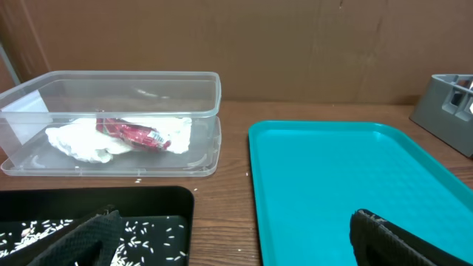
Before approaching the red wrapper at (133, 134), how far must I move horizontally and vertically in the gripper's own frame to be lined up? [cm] left: 14.6 cm and down: 7.7 cm
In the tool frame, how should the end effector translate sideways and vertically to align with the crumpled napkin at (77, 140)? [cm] left: 23.2 cm and down: 9.0 cm
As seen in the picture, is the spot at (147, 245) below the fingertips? yes
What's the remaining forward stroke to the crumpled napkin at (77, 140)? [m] 0.236 m
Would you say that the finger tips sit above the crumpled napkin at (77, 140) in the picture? no
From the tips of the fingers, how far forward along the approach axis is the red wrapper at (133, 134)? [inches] 9.1 in
